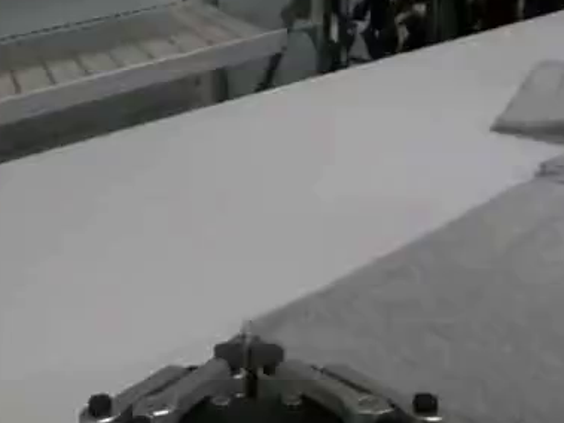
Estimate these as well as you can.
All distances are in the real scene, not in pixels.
### What's the straight distance from the spot at (371, 173) over to the spot at (282, 20)? A rough figure will do.
I'd say 101cm.

### What's the straight distance from the spot at (201, 118) over to the spot at (29, 107)? A rough figure will do.
I'd say 43cm.

### What's the straight distance from the spot at (558, 103) over to the spot at (261, 121)? A rough figure will do.
I'd say 26cm.

### Estimate the camera's range to the spot at (29, 107). A rough figure will do.
The spot at (29, 107) sits about 74cm away.

### How far does the spot at (371, 173) lie from the point of view of this shot? A rough figure will do.
Somewhere near 38cm.

